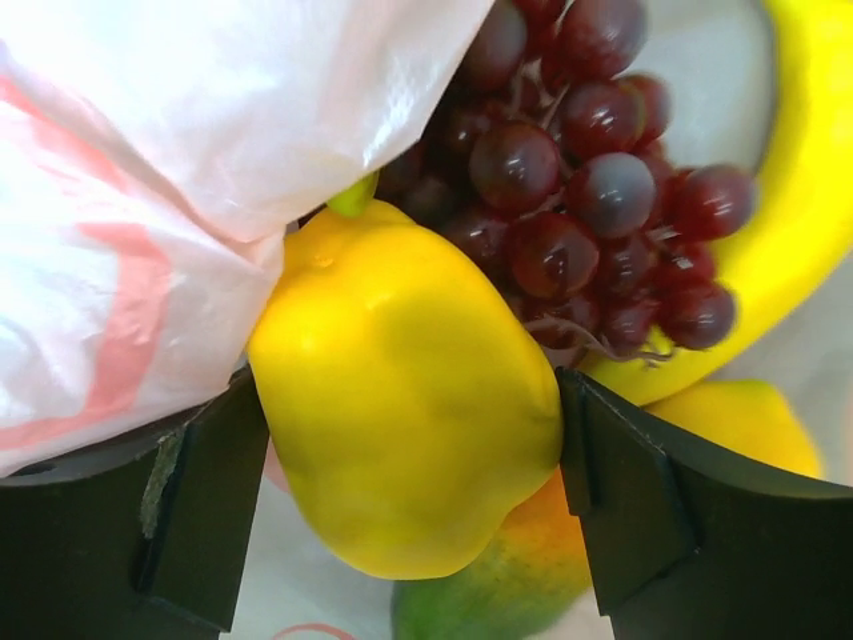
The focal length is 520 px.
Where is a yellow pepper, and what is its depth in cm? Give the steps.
Location: (409, 396)
Edges: (284, 469), (505, 305)
Apparent span = sqrt((505 - 284)^2 + (469 - 305)^2) = 275 px
True span ≈ 6.2 cm
Distance from the camera = focal length * true span / apparent span = 520 * 6.2 / 275 = 11.7 cm
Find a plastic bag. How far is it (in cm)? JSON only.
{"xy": [173, 130], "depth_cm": 7.7}
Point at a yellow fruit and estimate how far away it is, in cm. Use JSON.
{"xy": [797, 239], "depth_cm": 16.8}
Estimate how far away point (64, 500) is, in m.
0.063
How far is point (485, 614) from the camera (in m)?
0.165
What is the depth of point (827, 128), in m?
0.165
